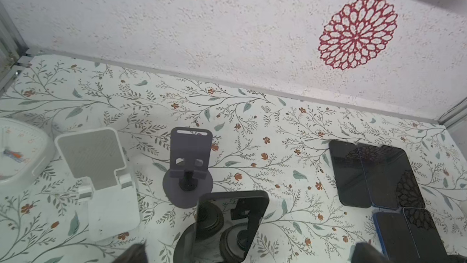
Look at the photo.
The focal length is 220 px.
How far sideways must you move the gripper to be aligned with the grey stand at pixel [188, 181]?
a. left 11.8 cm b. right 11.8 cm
a
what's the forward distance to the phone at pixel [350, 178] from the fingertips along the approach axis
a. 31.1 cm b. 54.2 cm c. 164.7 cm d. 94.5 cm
a
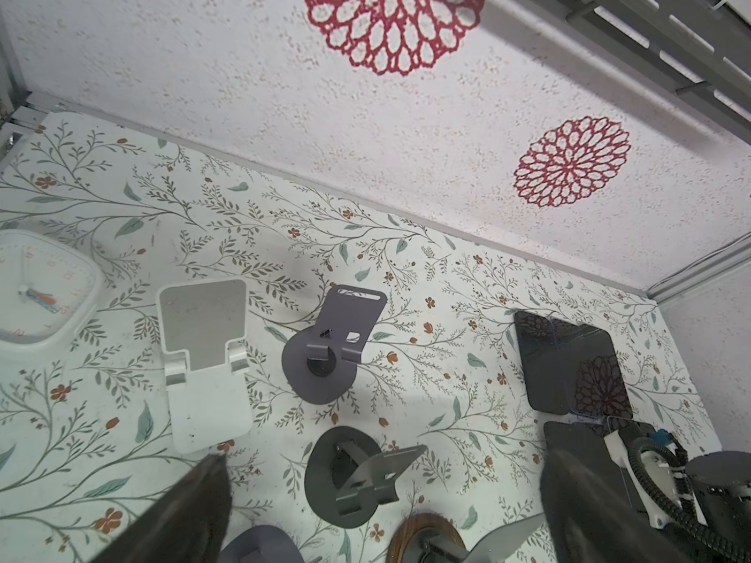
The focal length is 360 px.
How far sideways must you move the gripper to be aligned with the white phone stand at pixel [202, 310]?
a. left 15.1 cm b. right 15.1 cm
a
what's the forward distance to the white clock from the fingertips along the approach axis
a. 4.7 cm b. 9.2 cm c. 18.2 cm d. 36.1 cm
c
